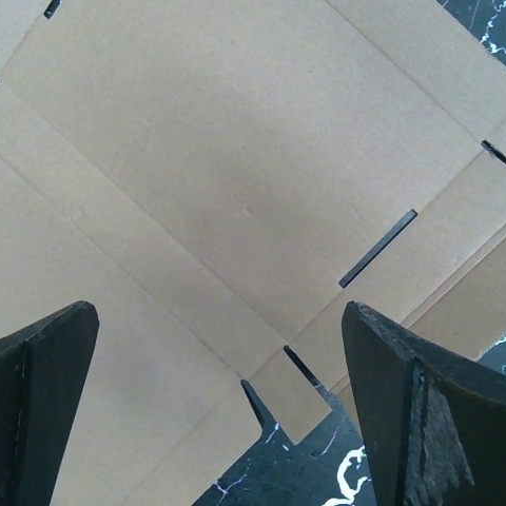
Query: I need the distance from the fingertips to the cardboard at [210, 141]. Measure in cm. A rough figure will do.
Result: 10
